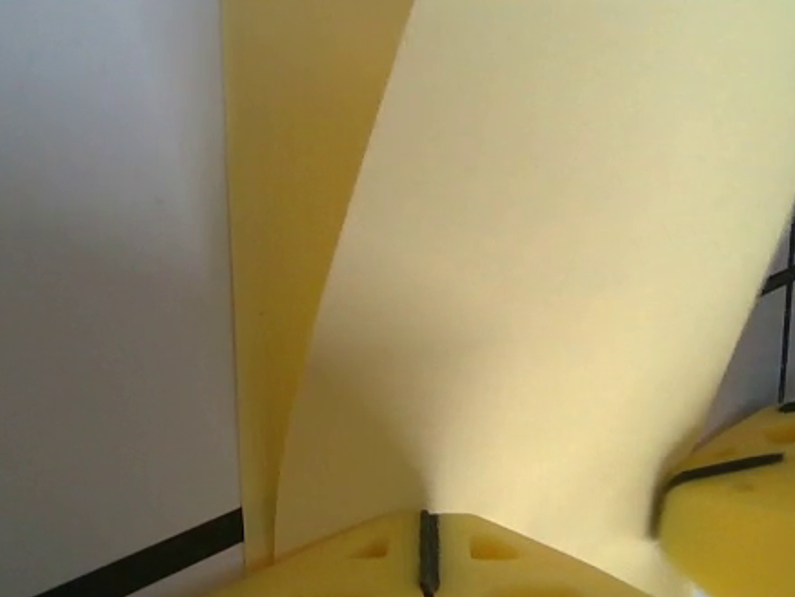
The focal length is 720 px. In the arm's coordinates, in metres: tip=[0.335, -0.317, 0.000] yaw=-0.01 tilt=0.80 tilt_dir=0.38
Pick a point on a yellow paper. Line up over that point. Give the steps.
Yellow paper: pixel (539, 354)
Spot straight below the gripper: (427, 548)
Offset right in the picture ~ 0.018 m
Offset up in the picture ~ 0.024 m
Picture right, in the arm's axes = (cos(yaw), sin(yaw)) = (cos(-0.01), sin(-0.01)) = (1.000, -0.010)
Picture up, in the arm's axes = (-sin(yaw), cos(yaw)) = (0.010, 1.000)
Move = offset right * picture right + offset up * picture up = 0.018 * (1.000, -0.010) + 0.024 * (0.010, 1.000) = (0.018, 0.024) m
Goal = tip + move = (0.335, -0.317) + (0.018, 0.024) = (0.353, -0.293) m
Distance to move = sqrt(0.018**2 + 0.024**2) = 0.030 m
Already lined up (within 0.02 m)? 0.030 >= 0.02, so no
